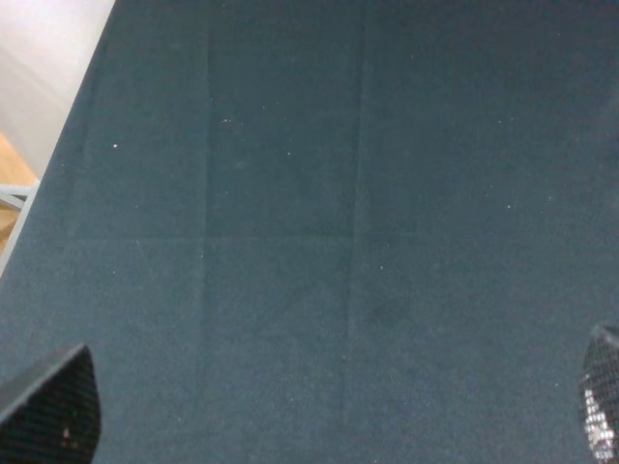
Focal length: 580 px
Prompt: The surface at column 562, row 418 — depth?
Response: I'd say 32.4 centimetres.

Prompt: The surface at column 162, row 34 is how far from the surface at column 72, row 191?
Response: ~16.1 centimetres

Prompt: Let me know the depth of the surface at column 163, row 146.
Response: Approximately 42.8 centimetres.

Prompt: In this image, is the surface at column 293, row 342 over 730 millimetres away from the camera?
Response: no

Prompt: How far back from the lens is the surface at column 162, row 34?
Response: Estimated at 48.6 centimetres.

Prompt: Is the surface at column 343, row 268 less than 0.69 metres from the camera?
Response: yes

